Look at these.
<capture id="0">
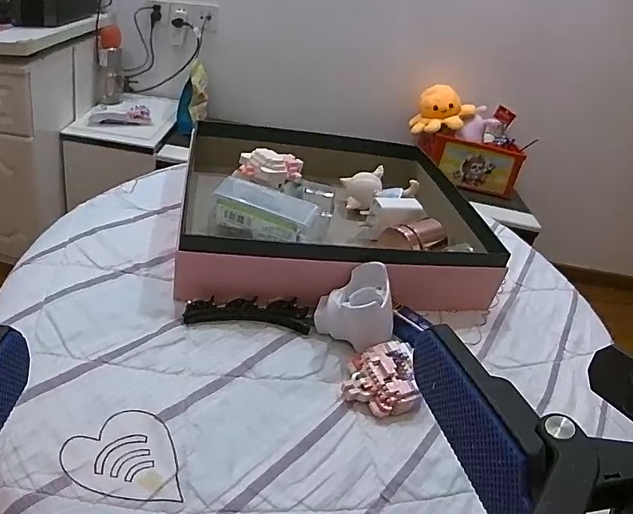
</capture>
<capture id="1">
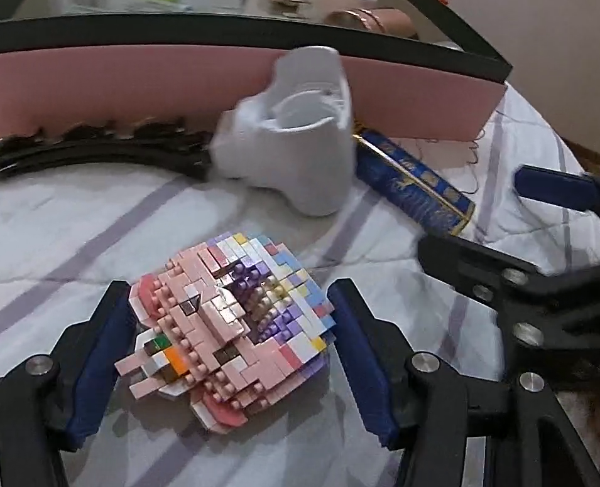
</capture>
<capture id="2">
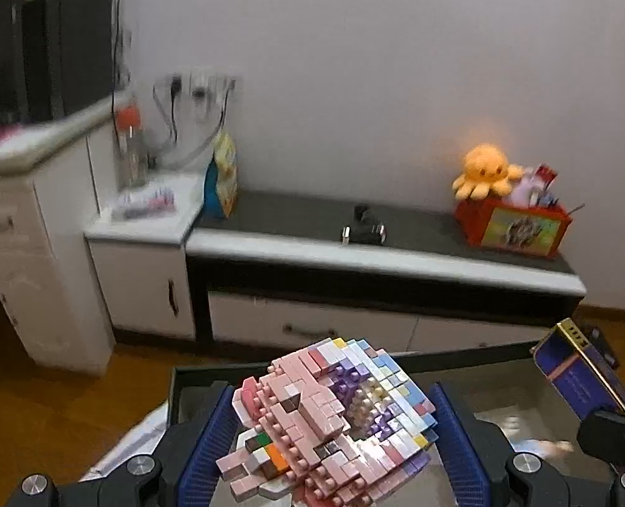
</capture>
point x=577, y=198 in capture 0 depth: 67.1 in
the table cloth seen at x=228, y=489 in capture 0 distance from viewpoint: 9.0 in
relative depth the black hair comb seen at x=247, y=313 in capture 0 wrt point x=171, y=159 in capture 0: -35.0 in
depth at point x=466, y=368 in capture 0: 3.8 in
